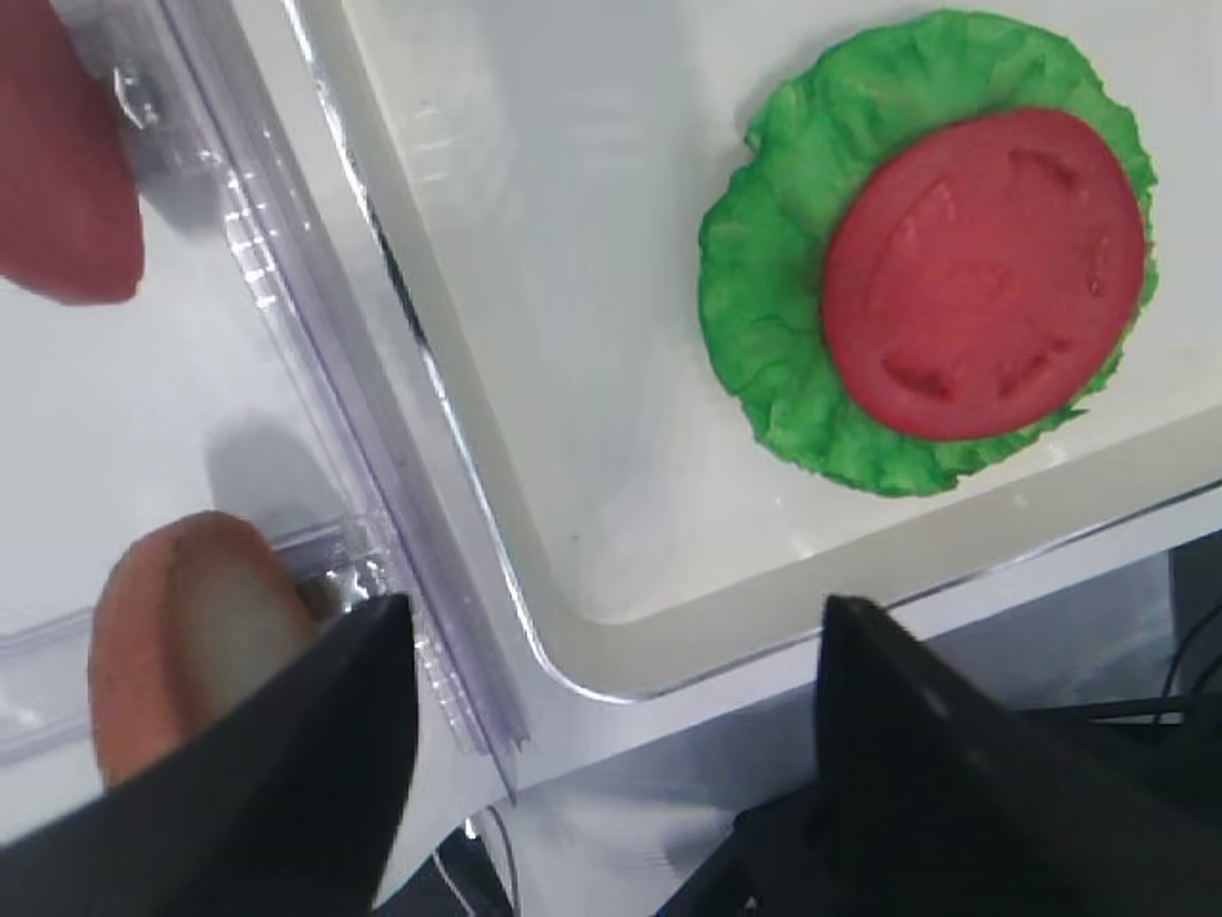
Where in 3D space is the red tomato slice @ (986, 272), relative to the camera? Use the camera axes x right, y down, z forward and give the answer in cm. (9.0, -3.5, 22.7)
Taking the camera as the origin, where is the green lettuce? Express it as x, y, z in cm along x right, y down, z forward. (6.7, -7.8, 21.9)
